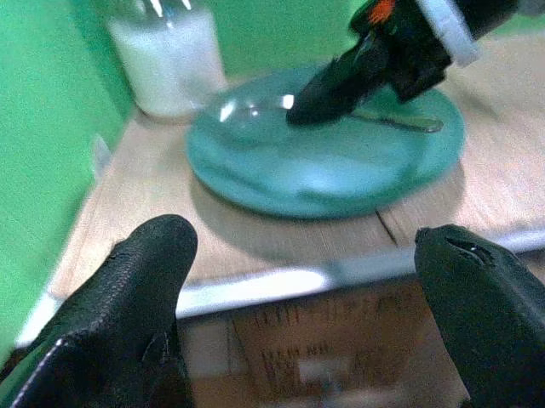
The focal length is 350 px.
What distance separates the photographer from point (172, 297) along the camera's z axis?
84 millimetres

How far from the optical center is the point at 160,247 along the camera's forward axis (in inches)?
3.14

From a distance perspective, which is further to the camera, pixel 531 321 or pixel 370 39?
pixel 370 39

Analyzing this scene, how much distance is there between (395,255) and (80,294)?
0.209 m

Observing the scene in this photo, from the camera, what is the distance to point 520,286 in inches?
2.57

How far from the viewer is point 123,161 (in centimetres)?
34.3

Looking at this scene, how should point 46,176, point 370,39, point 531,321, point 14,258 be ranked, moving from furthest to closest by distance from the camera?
point 46,176 > point 14,258 > point 370,39 > point 531,321

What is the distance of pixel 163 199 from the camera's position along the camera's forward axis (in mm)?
297

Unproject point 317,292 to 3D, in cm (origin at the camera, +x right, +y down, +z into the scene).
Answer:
(2.8, 6.0, 23.3)

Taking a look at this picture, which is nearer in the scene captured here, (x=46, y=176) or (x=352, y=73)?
(x=352, y=73)

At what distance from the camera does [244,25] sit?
428 mm

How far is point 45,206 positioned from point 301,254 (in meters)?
0.192

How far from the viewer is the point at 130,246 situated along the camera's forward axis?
0.077m

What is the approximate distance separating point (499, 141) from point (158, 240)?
1.062 feet

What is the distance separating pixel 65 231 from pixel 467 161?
1.090ft

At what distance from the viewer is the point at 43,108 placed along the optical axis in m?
0.270

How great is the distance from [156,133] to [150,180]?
80 millimetres

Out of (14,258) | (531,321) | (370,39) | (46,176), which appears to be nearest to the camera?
(531,321)

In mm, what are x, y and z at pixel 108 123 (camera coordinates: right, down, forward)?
(-172, -83, 357)

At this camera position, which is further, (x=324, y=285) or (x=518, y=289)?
(x=324, y=285)

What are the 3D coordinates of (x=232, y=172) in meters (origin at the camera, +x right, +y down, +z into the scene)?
(-0.036, -0.025, 0.288)

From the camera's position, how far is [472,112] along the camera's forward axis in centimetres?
34.2

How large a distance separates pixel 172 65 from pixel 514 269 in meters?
0.357
